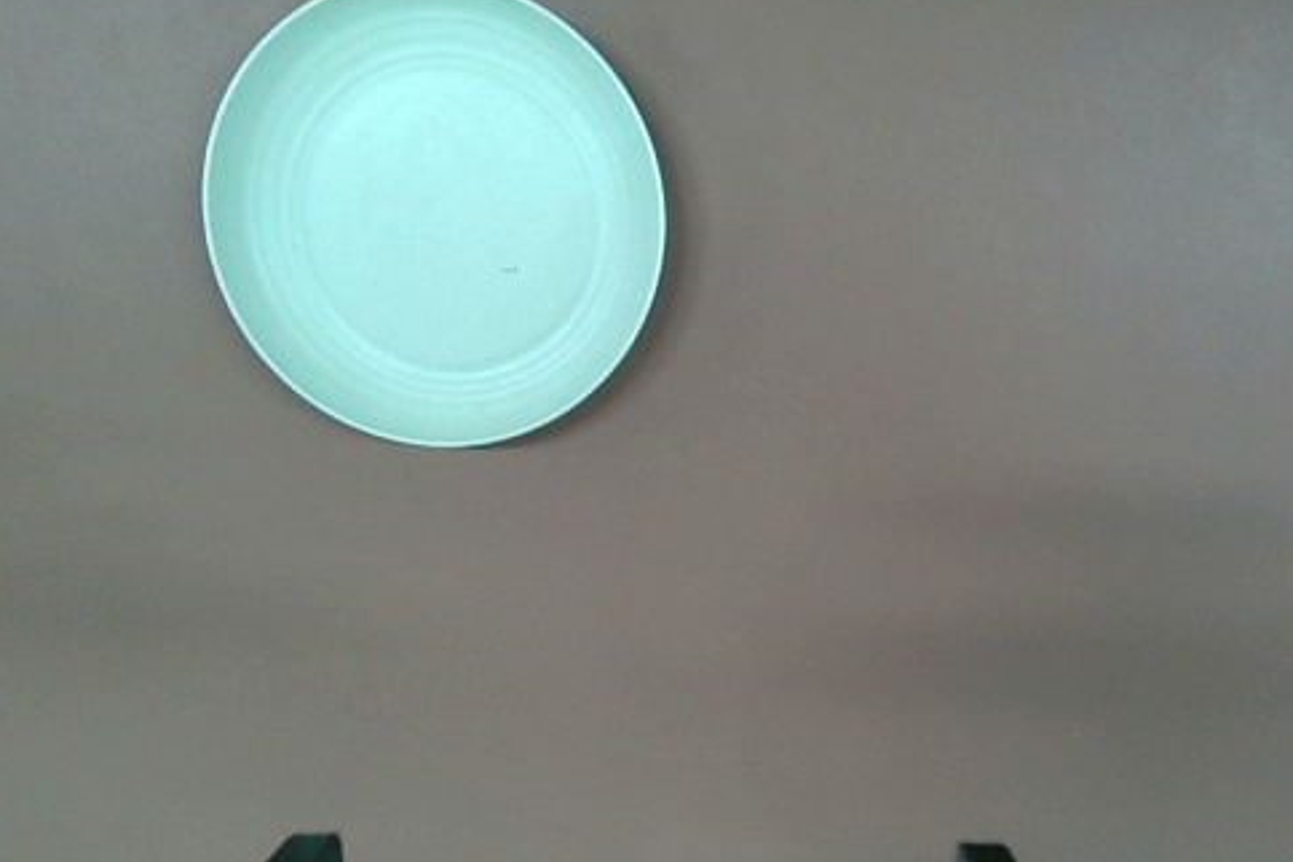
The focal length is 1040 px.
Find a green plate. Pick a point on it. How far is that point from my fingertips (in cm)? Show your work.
Where the fingertips would meet: pixel (658, 860), depth ≈ 16.4 cm
Green plate: pixel (437, 199), depth ≈ 52.7 cm
Forward = object depth - fingertip depth = 52.7 - 16.4 = 36.3 cm
Right of the fingertips ≈ -13.7 cm
Down from the fingertips ≈ -20.5 cm
Straight-line distance = √(forward² + right² + down²) = √(36.3² + (-13.7)² + (-20.5)²) = 43.9 cm
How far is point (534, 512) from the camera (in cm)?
57.0
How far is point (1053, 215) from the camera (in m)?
0.54
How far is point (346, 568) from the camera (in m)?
0.58
